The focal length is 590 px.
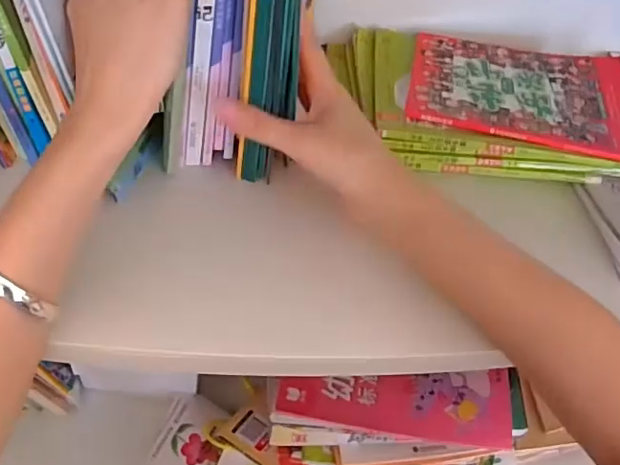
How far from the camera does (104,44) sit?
26.3 cm

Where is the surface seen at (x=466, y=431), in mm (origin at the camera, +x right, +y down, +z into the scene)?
(138, 168, 468)

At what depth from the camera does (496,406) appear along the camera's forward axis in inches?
19.28

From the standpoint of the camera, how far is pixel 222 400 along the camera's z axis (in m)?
0.609

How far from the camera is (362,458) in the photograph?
0.484 m

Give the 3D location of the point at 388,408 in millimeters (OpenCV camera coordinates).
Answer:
(69, 145, 468)

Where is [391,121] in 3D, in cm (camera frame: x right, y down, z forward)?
(6.2, -8.1, 43.2)

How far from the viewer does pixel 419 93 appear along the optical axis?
460 millimetres

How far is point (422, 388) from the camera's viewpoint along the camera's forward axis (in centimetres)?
48.7

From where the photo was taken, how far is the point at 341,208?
0.371 m

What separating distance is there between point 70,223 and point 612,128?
41.3cm

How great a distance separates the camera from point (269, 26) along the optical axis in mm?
325

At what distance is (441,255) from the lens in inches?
13.49
